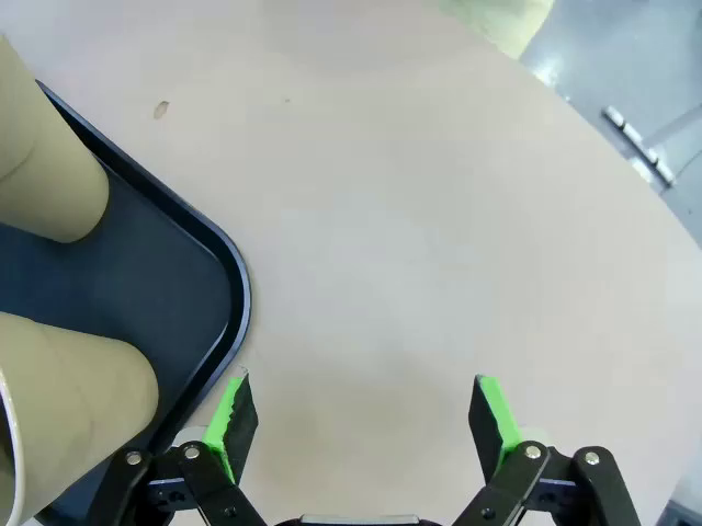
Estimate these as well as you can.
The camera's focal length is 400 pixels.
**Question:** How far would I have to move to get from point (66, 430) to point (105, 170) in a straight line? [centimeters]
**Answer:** 20.7 cm

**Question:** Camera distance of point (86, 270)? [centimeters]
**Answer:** 23.3 cm

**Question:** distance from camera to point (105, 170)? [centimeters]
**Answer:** 24.5 cm

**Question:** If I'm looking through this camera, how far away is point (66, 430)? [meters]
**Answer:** 0.106 m

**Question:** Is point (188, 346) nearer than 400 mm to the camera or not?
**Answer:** yes

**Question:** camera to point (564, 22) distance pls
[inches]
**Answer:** 57.5 in

